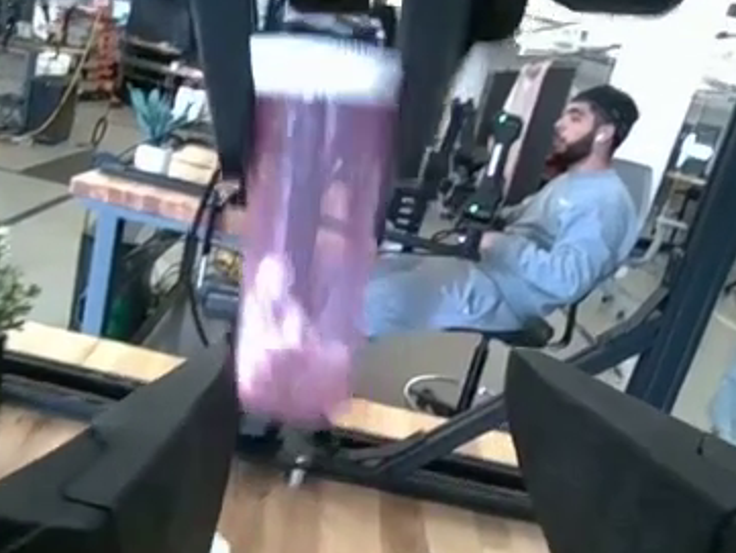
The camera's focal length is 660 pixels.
How far does the point at <421, 435> lie from the point of view of this shot in inches?
26.0

Along the viewing direction, how far away is the point at <394, 492> in inches?
25.9

For the point at <27, 254> and the point at <109, 135>, whose distance to the camera is larger?
point at <109, 135>

Give me the depth of the point at <602, 394>. Use inches.
3.5

I'm trying to figure out how much farther back the point at <170, 184> is than the point at <504, 543>. Any idea in inches?
42.7

